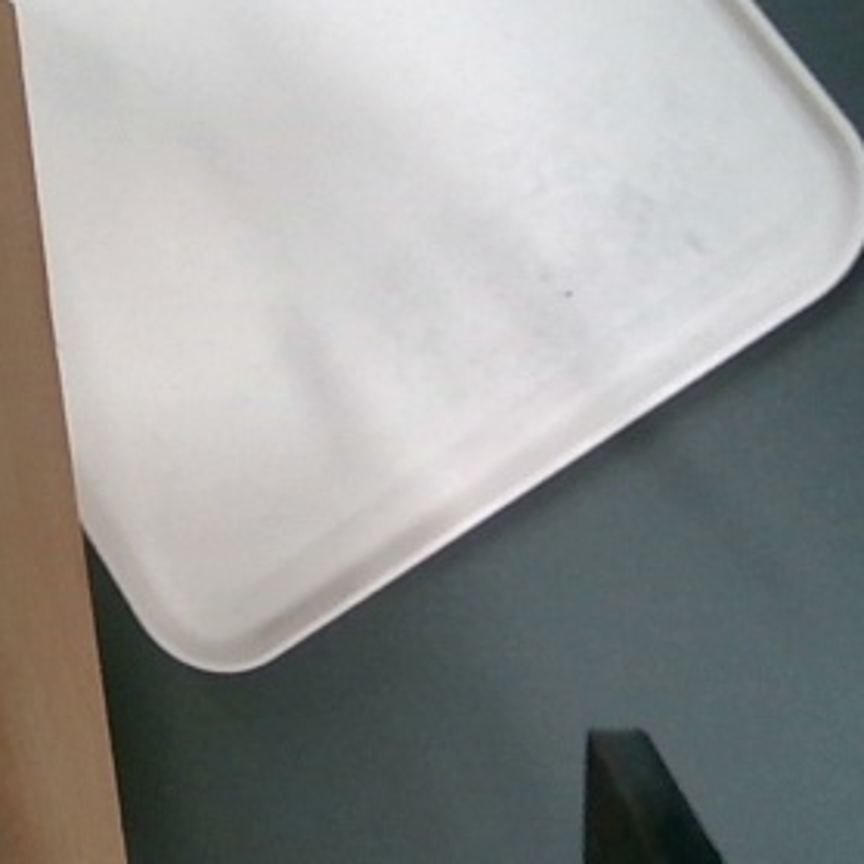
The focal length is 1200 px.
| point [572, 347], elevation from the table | 0 cm. |
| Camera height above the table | 38 cm. |
